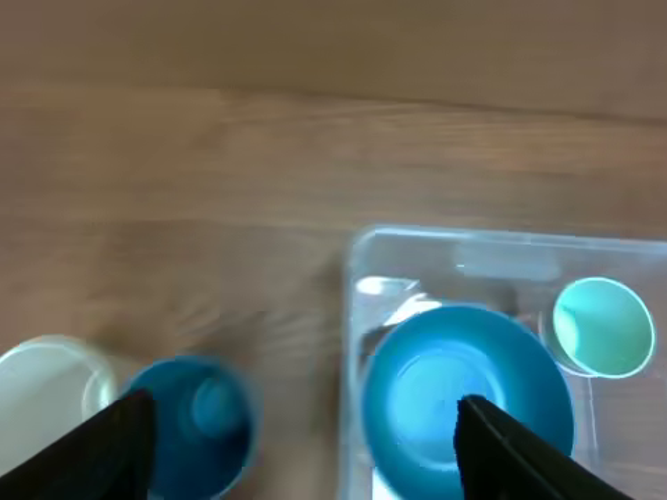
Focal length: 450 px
bowl position in the image: 448,389
dark blue cup pixel: 198,415
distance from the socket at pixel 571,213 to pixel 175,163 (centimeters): No socket in this image
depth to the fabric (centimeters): No fabric in view
camera-to-container at pixel 531,250 distance (centimeters): 36.5
